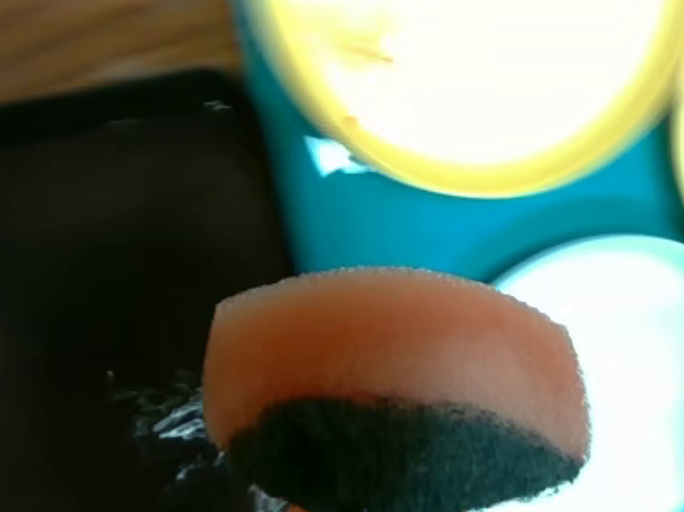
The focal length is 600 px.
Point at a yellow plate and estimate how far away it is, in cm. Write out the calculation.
Pixel: (485, 75)
Edges: (284, 83), (670, 83)
Size in the image = 670 - 284 = 386 px
Real size: about 16.7 cm
Depth = focal length * real size / size in the image = 600 * 16.7 / 386 = 26.0 cm
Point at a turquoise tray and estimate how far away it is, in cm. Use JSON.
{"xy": [368, 222], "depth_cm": 26.5}
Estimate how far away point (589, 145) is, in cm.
26.4
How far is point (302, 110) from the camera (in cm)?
24.9
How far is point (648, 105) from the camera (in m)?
0.260
